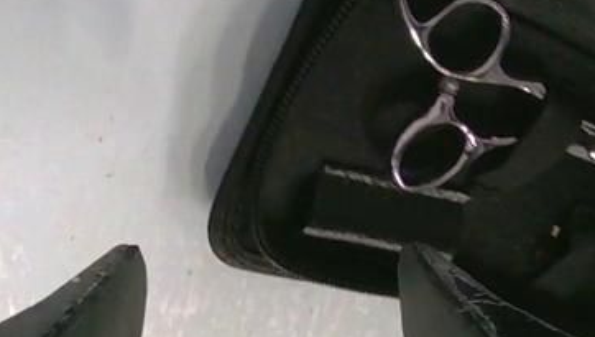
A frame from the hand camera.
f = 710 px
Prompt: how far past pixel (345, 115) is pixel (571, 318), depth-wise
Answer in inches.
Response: approx. 3.2 in

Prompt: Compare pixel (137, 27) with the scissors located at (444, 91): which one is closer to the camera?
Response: pixel (137, 27)

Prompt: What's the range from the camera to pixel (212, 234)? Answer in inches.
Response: approx. 7.6 in

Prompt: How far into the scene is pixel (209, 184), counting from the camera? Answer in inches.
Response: approx. 7.7 in

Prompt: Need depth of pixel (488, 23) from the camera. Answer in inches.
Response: approx. 7.3 in

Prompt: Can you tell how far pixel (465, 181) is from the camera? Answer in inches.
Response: approx. 8.4 in

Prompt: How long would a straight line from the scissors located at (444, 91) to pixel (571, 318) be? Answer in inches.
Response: approx. 5.0 in

